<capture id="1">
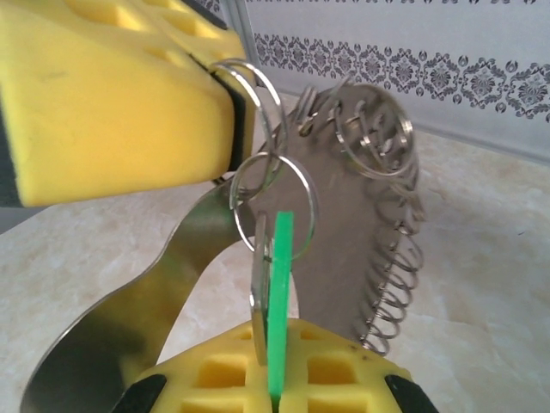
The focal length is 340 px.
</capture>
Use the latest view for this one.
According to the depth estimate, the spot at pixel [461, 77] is 18.7 in from the camera.
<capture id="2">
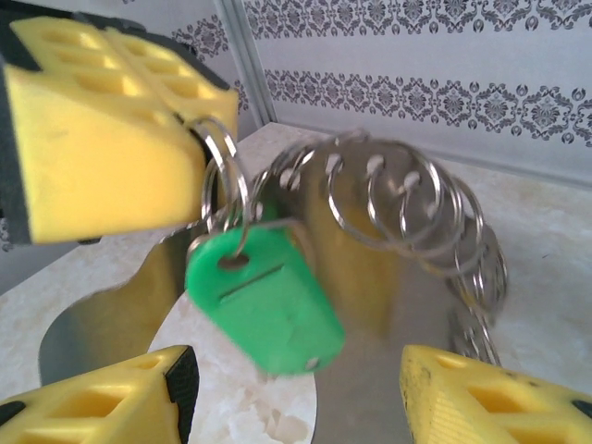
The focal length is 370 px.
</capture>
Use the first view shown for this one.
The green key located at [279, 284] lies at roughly 2.4 in from the camera.
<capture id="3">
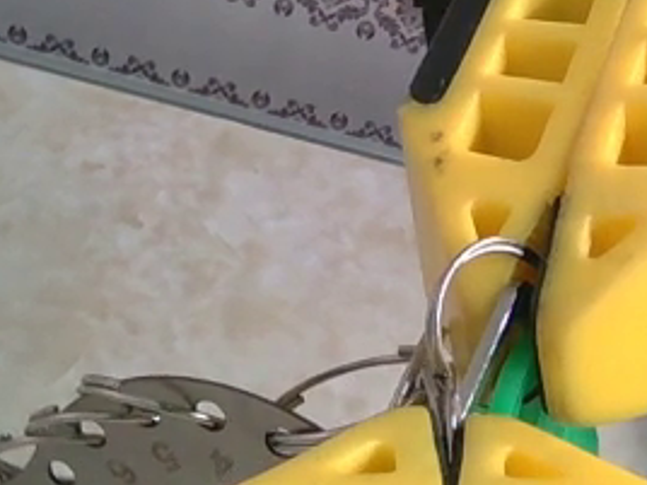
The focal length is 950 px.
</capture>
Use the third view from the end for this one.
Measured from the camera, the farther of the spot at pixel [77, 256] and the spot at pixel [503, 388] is the spot at pixel [77, 256].
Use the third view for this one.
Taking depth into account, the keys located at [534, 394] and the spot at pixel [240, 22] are 23.6 in apart.
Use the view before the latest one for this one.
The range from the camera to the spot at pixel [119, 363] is 3.1 in.
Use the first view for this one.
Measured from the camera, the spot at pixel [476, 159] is 17.9 in away.
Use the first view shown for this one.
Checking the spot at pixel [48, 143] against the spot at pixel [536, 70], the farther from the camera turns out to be the spot at pixel [536, 70].
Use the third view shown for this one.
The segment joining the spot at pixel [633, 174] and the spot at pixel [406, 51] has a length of 23.0 in.
